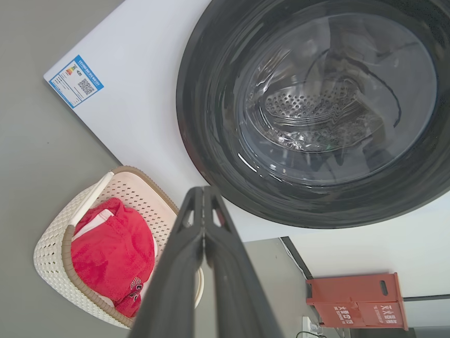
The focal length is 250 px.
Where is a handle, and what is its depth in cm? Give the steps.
Position in the image: (102, 184)
Opposite edges: (70, 224), (111, 172)
Size in the image = sqrt((111 - 70)^2 + (224 - 172)^2) = 66 px
Real size ≈ 10.7 cm
Depth = focal length * real size / size in the image = 250 * 10.7 / 66 = 40.5 cm
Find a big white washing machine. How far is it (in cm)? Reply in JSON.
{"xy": [325, 94], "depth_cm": 43.1}
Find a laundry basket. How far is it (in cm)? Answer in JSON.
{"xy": [125, 184], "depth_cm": 52.4}
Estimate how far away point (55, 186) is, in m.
0.507
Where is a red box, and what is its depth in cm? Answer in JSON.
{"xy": [358, 302], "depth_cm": 160.2}
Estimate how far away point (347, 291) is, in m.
1.708
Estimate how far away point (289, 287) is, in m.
1.486
